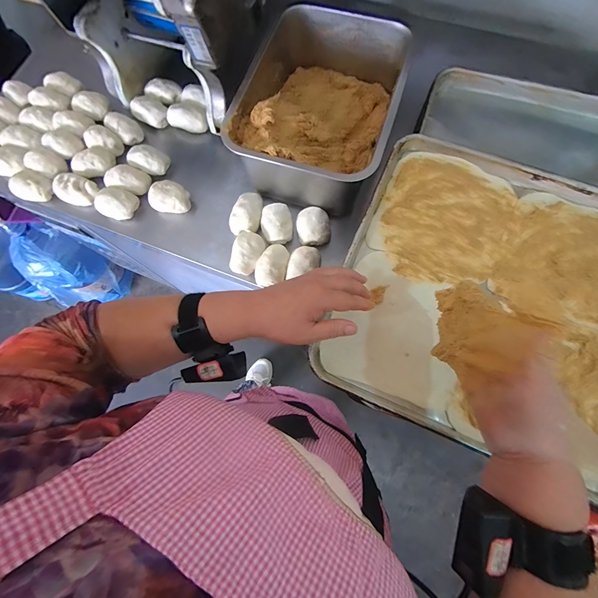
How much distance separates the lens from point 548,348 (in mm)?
233

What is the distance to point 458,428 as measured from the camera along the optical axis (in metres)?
0.374

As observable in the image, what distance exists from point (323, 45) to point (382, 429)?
1.247m

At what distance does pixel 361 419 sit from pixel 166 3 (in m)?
1.337

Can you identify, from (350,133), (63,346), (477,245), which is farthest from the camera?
(350,133)

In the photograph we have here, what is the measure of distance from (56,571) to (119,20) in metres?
0.848

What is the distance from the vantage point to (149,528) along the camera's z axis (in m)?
0.169

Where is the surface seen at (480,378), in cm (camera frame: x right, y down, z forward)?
(18.0, 7.9, 29.5)

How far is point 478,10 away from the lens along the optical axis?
718 millimetres

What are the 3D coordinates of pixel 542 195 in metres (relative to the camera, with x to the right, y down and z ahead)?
(0.370, -0.157, 0.452)

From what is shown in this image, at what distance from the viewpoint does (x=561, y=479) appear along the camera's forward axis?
8.88 inches

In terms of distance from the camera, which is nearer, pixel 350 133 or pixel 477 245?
pixel 477 245

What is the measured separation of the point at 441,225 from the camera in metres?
0.446

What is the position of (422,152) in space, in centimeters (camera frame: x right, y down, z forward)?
(19.5, -23.2, 47.1)

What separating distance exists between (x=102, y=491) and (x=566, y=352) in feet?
1.699

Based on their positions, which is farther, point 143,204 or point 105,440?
point 143,204

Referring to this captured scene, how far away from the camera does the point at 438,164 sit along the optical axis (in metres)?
0.467

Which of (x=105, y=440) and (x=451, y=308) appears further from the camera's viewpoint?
(x=451, y=308)

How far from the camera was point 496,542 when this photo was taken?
0.219 meters

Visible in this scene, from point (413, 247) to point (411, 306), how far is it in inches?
3.49

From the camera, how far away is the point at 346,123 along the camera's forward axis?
0.611 meters

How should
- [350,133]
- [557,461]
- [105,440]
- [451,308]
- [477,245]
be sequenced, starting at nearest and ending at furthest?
1. [105,440]
2. [557,461]
3. [451,308]
4. [477,245]
5. [350,133]

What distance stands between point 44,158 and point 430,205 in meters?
0.786
